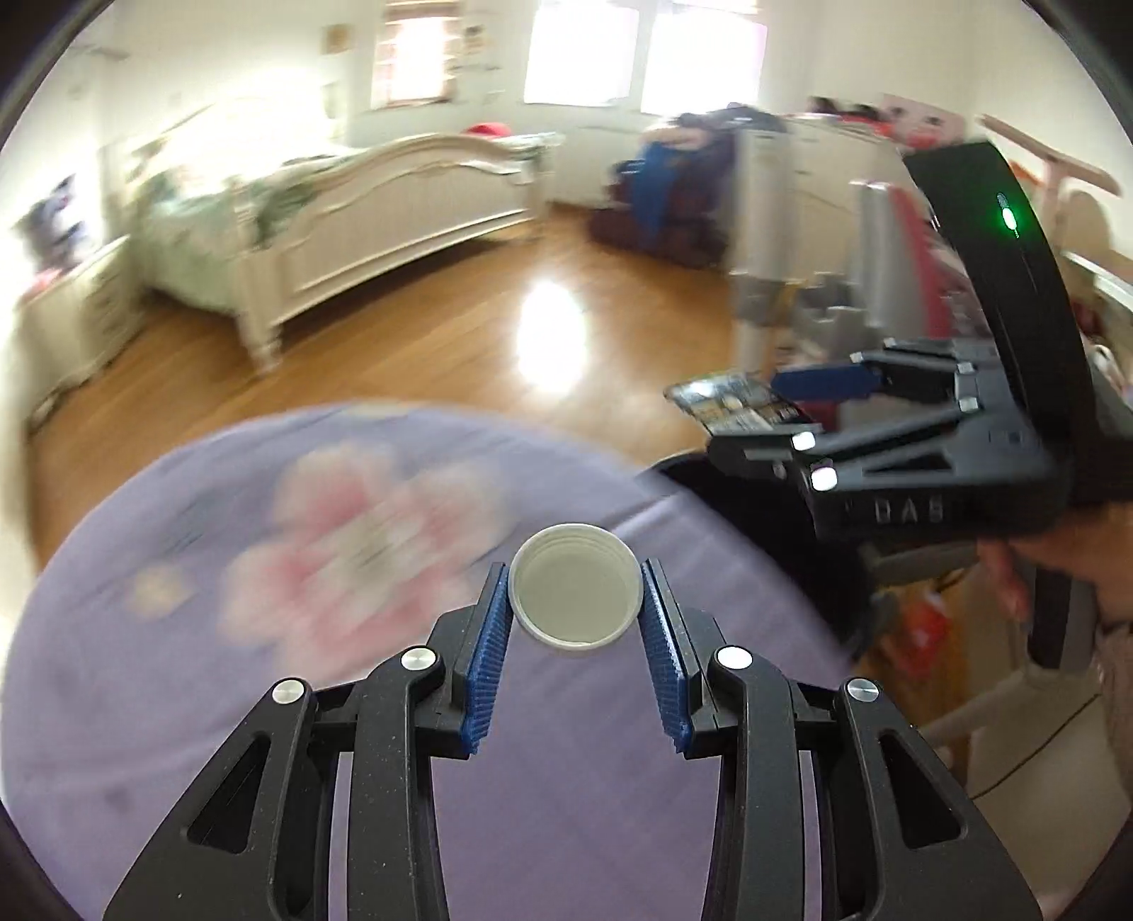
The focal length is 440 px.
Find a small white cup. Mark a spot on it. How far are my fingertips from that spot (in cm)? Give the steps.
Where the fingertips would meet: pixel (567, 587), depth ~ 13.1 cm
Small white cup: pixel (576, 589), depth ~ 11.5 cm
Forward = object depth - fingertip depth = 11.5 - 13.1 = -1.6 cm
Right of the fingertips ~ 0.2 cm
Down from the fingertips ~ -0.3 cm
Straight-line distance = sqrt(forward**2 + right**2 + down**2) = sqrt((-1.6)**2 + 0.2**2 + (-0.3)**2) = 1.6 cm
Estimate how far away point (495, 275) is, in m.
1.885
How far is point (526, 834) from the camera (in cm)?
12.6
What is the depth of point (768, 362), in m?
0.637
